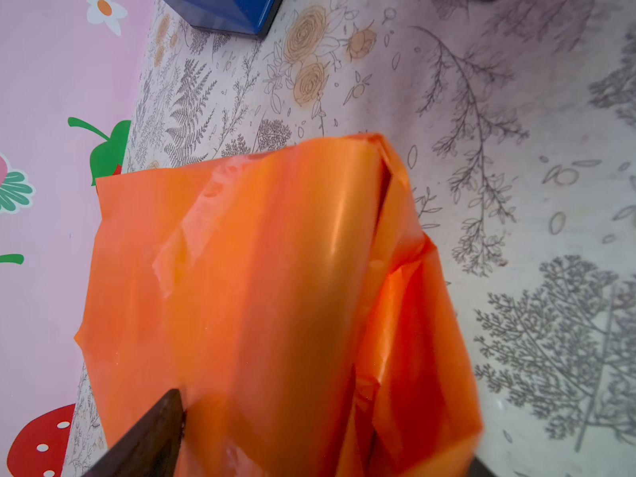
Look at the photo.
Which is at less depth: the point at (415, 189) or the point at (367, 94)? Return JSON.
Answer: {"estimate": "point at (415, 189)"}
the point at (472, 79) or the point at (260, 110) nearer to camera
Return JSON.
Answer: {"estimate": "point at (472, 79)"}
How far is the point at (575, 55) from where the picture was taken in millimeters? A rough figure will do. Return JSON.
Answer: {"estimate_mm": 111}
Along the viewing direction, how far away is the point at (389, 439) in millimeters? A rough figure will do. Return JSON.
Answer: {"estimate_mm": 71}
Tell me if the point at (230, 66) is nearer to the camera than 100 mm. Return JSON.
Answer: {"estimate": false}
